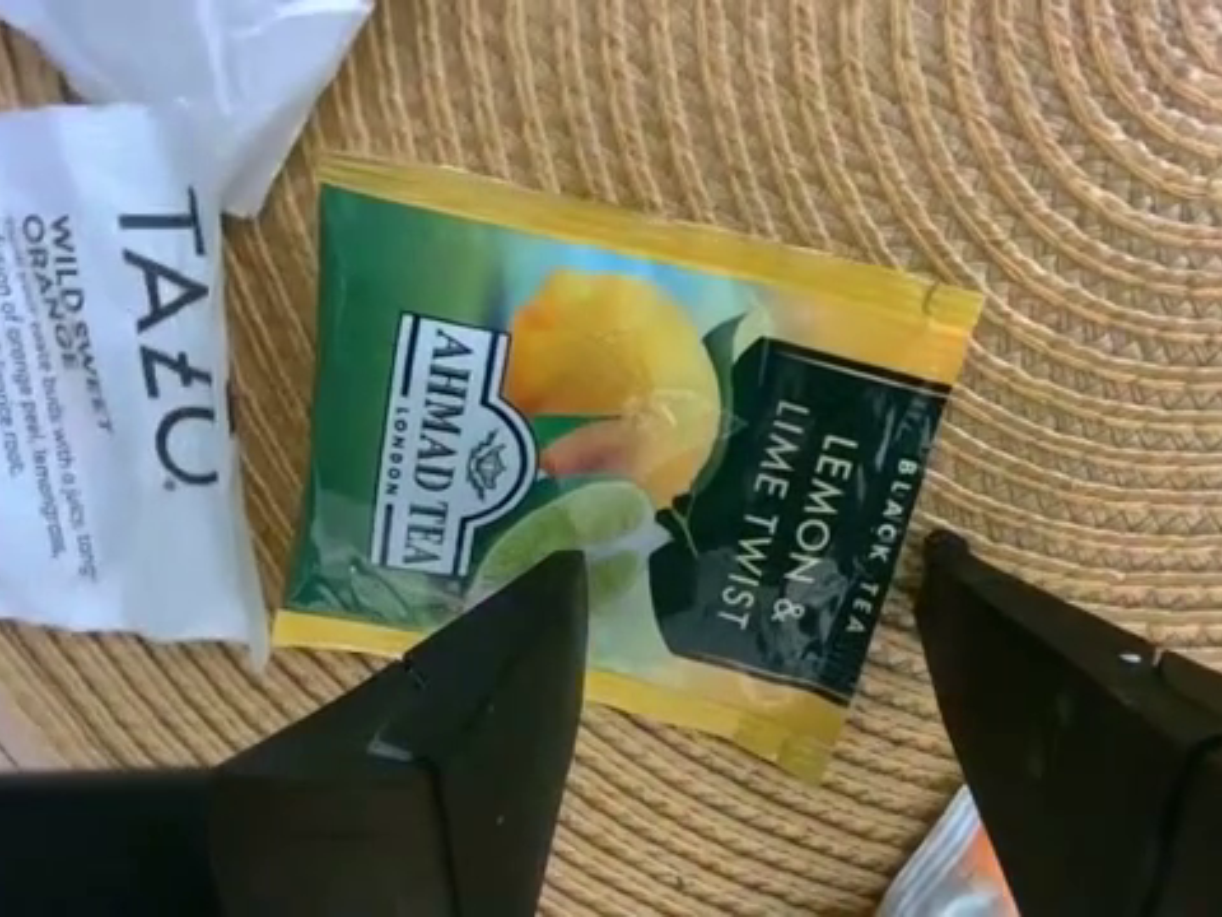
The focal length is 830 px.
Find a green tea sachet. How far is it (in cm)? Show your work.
Position in the image: (627, 385)
Edge pixels: (315, 389), (903, 537)
Size in pixels = √((903 − 315)² + (537 − 389)²) = 606 px
True size ≈ 7.3 cm
Distance = focal length × true size / size in pixels = 830 × 7.3 / 606 = 10.0 cm
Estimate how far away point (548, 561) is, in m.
0.099
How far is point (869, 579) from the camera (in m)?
0.102
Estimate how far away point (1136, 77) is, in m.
0.089
